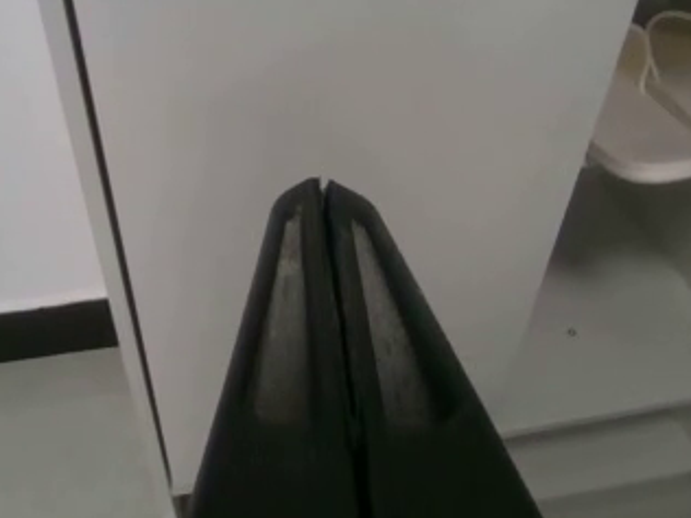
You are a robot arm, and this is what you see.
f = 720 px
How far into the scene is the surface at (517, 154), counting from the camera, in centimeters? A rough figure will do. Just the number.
37
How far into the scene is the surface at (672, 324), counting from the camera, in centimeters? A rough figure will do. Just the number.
68
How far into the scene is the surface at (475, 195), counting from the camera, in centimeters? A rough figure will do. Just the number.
38
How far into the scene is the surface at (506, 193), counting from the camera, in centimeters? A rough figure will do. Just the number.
38
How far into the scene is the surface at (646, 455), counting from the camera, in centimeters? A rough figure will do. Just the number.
73
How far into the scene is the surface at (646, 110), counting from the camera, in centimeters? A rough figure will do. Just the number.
51
